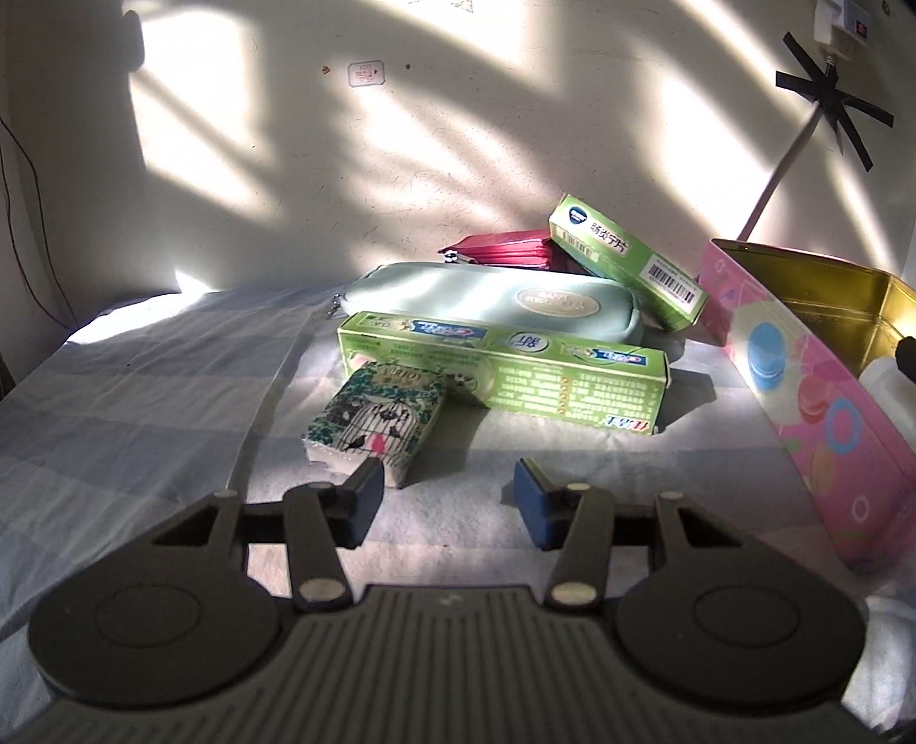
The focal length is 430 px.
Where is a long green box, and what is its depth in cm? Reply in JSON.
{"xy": [596, 383], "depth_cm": 21.9}
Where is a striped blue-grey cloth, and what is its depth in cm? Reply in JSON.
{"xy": [176, 399], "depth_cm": 27.5}
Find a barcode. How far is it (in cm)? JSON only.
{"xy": [656, 274], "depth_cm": 26.1}
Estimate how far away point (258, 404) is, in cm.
26.7
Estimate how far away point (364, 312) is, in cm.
28.4
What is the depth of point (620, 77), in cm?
29.8
